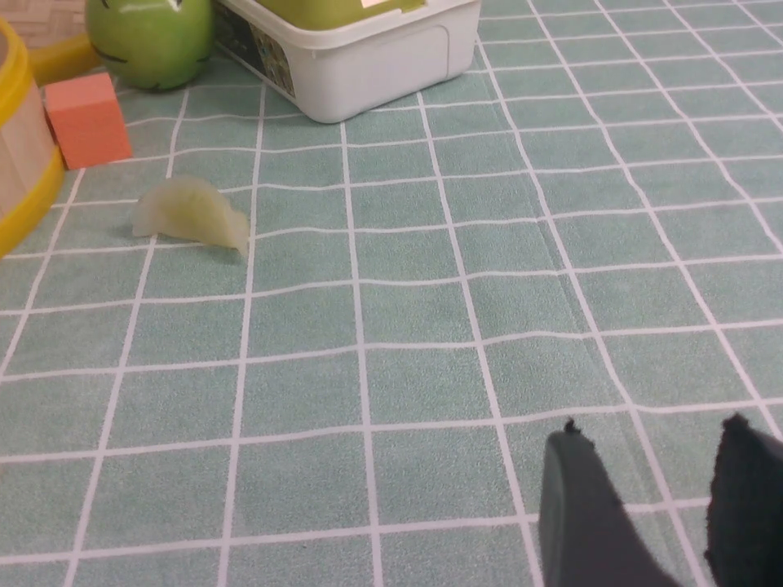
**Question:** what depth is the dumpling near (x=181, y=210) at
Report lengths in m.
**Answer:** 0.348

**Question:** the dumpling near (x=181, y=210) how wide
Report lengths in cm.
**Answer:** 3.1

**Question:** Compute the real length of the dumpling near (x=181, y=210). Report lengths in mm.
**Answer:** 52

